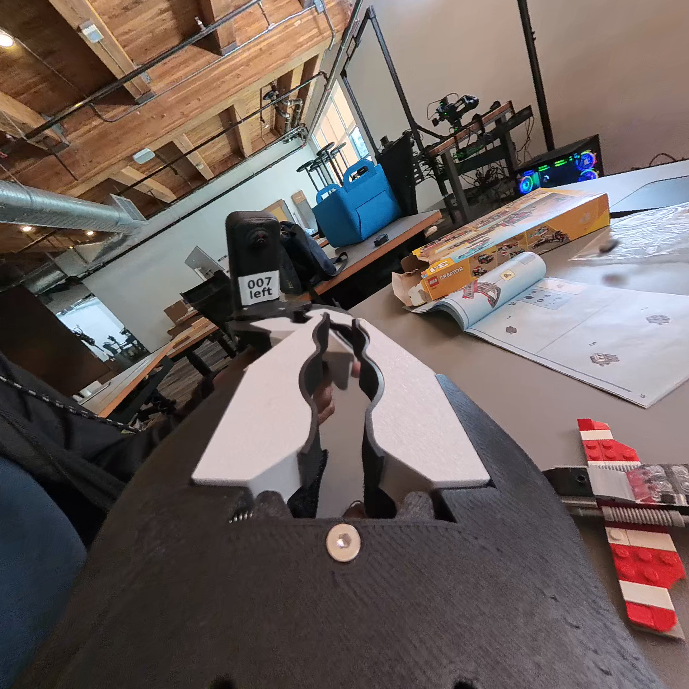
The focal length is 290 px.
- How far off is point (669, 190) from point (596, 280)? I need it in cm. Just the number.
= 22.9
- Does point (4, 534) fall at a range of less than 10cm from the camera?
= no
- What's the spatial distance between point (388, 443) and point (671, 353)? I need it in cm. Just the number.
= 27.7
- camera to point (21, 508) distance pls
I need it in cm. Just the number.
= 21.3
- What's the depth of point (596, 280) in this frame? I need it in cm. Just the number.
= 32.8
